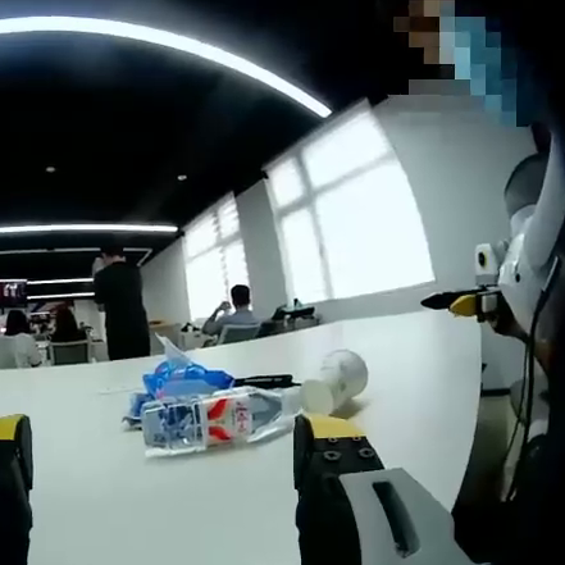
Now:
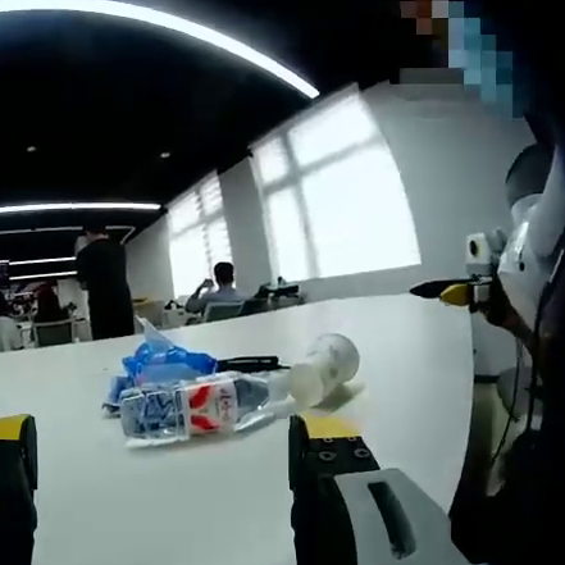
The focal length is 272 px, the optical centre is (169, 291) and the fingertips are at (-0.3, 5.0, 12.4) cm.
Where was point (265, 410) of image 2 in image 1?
[278, 423]
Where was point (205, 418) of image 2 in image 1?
[222, 429]
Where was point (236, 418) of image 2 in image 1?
[250, 430]
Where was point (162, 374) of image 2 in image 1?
[181, 390]
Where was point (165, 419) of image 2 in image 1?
[184, 431]
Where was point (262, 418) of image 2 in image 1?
[274, 430]
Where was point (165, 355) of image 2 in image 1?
[184, 372]
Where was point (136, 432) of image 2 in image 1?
[156, 441]
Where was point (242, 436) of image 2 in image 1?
[256, 447]
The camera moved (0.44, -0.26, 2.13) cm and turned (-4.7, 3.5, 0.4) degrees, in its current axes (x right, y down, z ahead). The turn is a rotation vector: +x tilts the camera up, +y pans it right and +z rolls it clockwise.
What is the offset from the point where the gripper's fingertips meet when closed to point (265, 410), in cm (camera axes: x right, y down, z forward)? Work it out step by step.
In image 1: (278, 423)
Lens distortion: too large to triangulate
Estimated depth ≈ 26.1 cm
Right of the camera ≈ 10.4 cm
Down from the camera ≈ 12.8 cm
Offset = (right, down, depth) - fingertips = (10.4, 12.8, 26.1) - (-0.3, 5.0, 12.4) = (10.7, 7.8, 13.7) cm
If I closed now, would that point be between the fingertips? no
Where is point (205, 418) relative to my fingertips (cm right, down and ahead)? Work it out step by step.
In image 1: (222, 429)
Lens distortion: too large to triangulate
Estimated depth ≈ 23.6 cm
Right of the camera ≈ 3.4 cm
Down from the camera ≈ 12.0 cm
Offset = (right, down, depth) - fingertips = (3.4, 12.0, 23.6) - (-0.3, 5.0, 12.4) = (3.7, 7.0, 11.2) cm
If I closed now, would that point be between the fingertips? no
